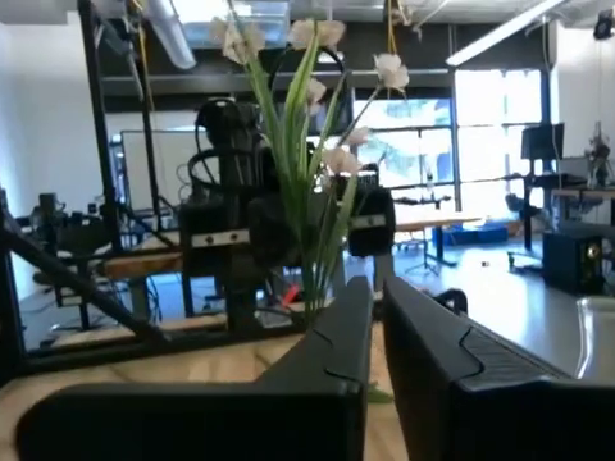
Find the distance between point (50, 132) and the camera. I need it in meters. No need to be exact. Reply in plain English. The distance between the lens and point (50, 132) is 4.0 m.
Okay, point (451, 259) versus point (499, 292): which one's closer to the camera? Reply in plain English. Comparing how far point (451, 259) and point (499, 292) are from the camera, the nearer is point (499, 292).
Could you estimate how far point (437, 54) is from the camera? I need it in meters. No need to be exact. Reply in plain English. In this image, the depth of point (437, 54) is roughly 4.7 m.
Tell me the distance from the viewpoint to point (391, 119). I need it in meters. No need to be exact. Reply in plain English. The distance between the camera and point (391, 119) comes out to 4.8 m.
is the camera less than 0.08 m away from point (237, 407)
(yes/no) Yes.
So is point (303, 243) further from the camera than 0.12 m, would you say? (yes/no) Yes.
